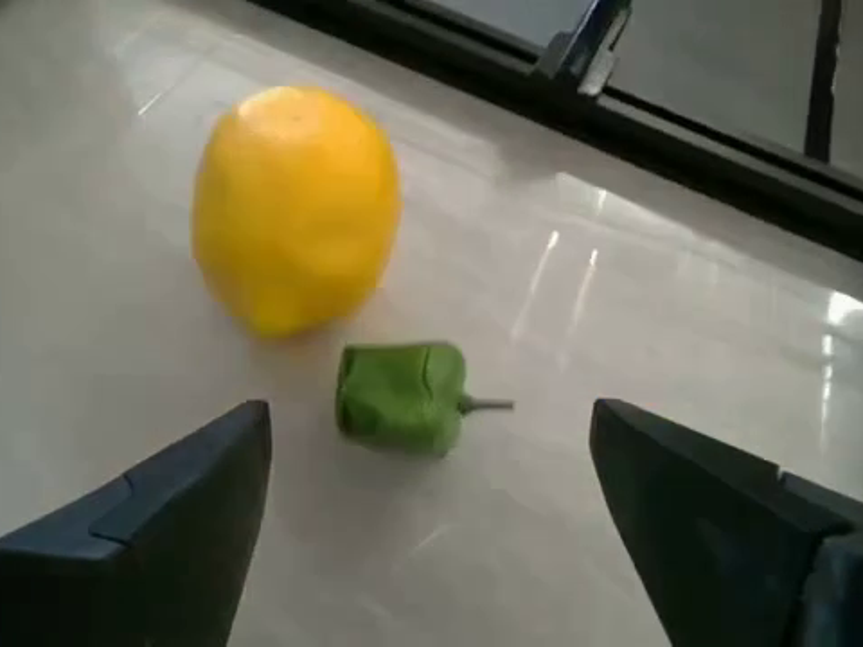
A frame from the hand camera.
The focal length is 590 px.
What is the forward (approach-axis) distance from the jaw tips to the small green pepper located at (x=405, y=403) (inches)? 1.1
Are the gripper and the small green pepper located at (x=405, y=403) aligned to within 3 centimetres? Yes.
